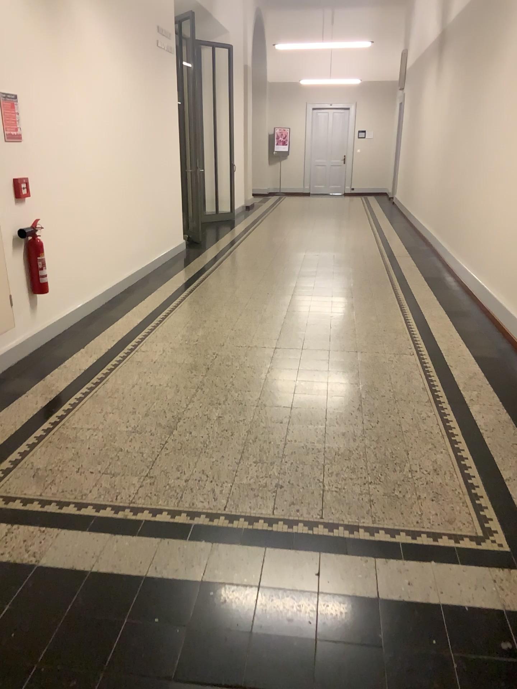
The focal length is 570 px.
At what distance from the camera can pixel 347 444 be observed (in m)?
2.88

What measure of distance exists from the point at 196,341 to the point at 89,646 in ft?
9.01

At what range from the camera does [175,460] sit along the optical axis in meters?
2.73

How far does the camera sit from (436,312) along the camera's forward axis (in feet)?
16.3

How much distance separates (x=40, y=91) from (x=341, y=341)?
2845 millimetres

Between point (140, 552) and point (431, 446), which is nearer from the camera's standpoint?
point (140, 552)

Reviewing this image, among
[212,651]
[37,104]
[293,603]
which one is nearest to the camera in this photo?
[212,651]

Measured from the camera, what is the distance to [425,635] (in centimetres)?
176

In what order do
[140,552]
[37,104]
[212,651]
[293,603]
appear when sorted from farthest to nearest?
[37,104] → [140,552] → [293,603] → [212,651]

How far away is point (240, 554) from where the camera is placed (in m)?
2.10

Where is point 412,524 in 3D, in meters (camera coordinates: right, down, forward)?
(0.62, 0.75, 2.28)

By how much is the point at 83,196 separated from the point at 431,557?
394 cm

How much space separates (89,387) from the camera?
139 inches

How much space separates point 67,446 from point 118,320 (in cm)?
212

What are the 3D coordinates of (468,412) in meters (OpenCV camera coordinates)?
(1.19, 0.42, 3.22)

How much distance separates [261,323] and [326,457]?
2.11 meters

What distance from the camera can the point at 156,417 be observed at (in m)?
3.16

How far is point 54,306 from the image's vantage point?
175 inches

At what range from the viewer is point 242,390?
11.5 feet

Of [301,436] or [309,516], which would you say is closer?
[309,516]

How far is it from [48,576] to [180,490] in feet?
2.15

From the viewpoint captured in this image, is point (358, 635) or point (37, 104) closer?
point (358, 635)

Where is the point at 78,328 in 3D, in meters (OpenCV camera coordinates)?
(-1.46, -0.07, 4.66)
